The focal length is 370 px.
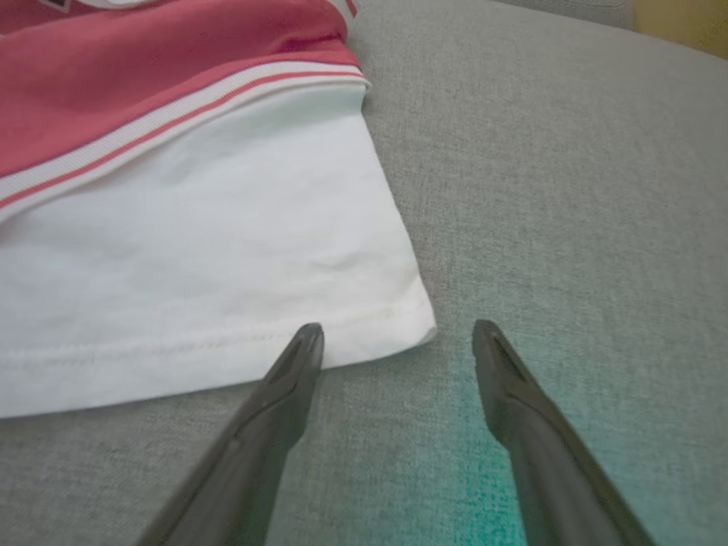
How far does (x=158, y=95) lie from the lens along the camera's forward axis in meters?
0.15

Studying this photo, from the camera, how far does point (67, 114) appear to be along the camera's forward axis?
0.14 meters

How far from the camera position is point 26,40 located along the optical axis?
5.68 inches

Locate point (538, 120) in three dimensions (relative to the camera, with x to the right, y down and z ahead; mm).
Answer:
(83, -73, 178)

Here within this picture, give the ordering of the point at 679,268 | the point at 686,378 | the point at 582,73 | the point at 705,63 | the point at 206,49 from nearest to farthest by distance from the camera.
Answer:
the point at 686,378 < the point at 679,268 < the point at 206,49 < the point at 582,73 < the point at 705,63

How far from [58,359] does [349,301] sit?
82mm

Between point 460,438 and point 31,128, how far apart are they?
17.9 centimetres

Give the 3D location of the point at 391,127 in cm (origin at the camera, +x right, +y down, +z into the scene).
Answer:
(1.2, -6.2, 16.4)

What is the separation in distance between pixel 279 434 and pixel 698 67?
13.28 inches

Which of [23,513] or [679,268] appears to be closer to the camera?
[23,513]

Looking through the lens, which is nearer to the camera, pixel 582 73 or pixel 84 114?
pixel 84 114

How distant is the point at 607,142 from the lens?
17.4 centimetres

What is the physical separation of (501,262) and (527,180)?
45 millimetres

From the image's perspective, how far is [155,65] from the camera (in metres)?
0.15

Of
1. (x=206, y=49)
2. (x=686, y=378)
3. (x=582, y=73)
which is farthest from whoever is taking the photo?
(x=582, y=73)

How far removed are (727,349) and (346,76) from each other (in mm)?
180

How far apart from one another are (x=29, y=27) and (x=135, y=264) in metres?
0.11

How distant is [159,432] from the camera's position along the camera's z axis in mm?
100

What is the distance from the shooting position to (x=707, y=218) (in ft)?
0.51

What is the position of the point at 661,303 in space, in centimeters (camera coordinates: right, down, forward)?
(10.9, 1.1, 12.8)

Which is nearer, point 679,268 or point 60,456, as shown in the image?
point 60,456

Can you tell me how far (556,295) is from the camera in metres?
0.13

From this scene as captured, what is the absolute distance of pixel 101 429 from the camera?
0.326 ft
